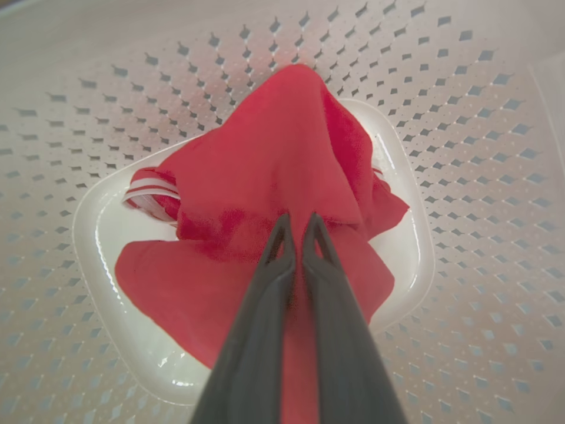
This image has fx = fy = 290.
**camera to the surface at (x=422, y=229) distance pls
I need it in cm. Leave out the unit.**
23.2

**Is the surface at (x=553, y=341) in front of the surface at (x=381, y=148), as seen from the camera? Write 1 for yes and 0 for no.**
1

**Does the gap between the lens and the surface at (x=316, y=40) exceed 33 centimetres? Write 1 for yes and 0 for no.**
0

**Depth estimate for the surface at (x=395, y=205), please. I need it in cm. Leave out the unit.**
21.2

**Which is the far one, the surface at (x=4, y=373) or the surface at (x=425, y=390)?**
surface at (x=425, y=390)

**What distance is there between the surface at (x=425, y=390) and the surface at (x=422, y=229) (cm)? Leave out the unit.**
11.6

